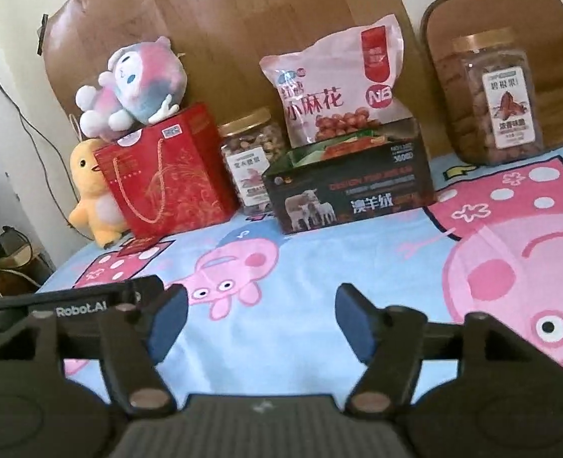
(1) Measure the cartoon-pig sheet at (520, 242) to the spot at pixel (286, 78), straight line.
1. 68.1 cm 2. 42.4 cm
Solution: 2
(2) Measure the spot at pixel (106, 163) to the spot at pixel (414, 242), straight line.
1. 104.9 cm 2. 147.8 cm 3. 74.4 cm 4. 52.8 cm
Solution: 4
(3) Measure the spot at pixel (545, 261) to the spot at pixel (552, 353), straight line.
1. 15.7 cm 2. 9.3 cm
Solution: 2
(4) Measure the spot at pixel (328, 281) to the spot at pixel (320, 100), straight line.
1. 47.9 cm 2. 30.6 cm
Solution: 2
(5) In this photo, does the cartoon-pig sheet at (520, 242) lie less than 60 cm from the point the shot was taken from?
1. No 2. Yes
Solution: 2
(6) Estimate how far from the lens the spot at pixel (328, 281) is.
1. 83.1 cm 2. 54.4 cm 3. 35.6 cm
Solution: 3
